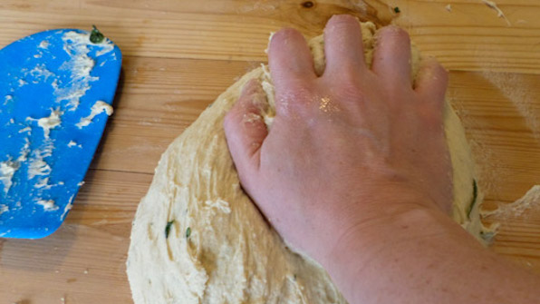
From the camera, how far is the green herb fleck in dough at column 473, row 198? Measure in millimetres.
345 mm
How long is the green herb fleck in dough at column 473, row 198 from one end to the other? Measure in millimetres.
19 mm
